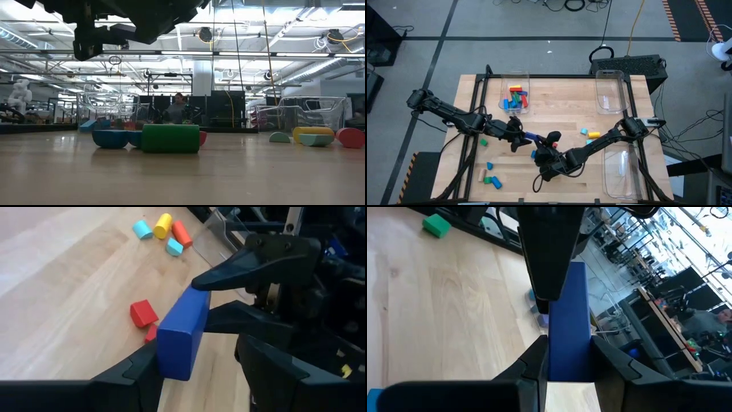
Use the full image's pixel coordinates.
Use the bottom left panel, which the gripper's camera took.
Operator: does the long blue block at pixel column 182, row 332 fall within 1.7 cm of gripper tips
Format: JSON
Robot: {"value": false}
